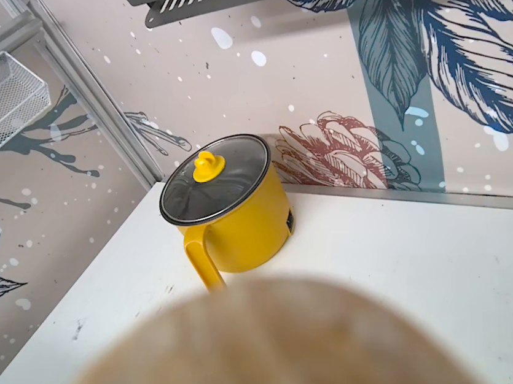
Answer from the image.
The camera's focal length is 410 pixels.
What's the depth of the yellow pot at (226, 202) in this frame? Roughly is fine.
53 cm.
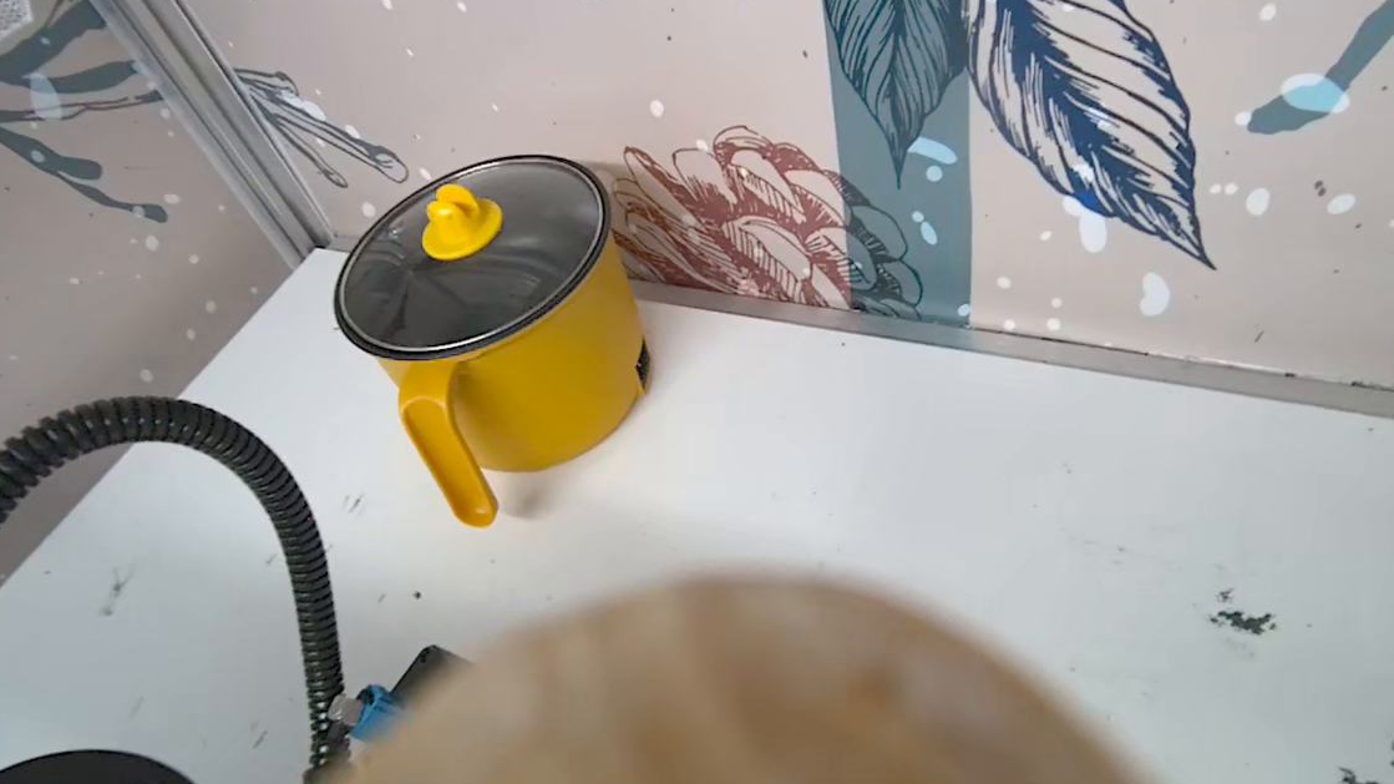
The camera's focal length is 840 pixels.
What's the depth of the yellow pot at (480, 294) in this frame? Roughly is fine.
47 cm.
